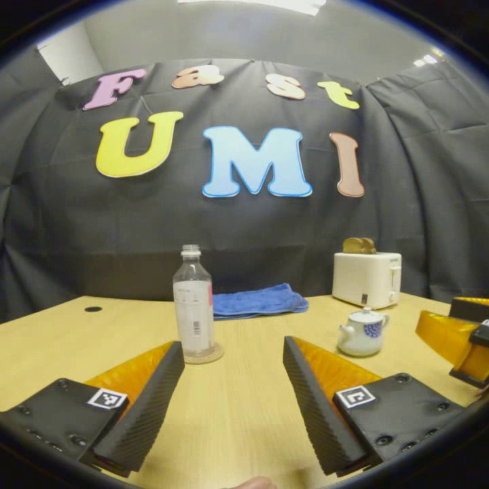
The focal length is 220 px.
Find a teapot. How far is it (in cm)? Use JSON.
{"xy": [363, 332], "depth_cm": 27.6}
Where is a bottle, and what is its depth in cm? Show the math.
Position in the image: (193, 306)
Edges: (175, 307), (212, 301)
Size in the image = √((212 − 175)² + (307 − 301)²) = 37 px
Physical size ≈ 6.2 cm
Depth = focal length × physical size ÷ size in the image = 220 × 6.2 ÷ 37 = 36.9 cm
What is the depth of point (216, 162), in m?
0.722
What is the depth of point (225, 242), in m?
0.724
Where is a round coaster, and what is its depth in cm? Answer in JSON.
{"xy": [204, 359], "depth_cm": 33.3}
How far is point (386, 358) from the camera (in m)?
0.249
